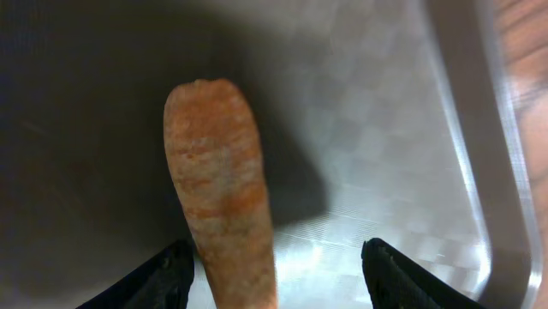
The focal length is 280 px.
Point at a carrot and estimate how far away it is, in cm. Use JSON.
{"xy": [214, 154], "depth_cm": 7.3}
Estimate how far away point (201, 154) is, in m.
0.072
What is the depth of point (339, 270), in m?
0.119
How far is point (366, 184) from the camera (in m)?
0.113
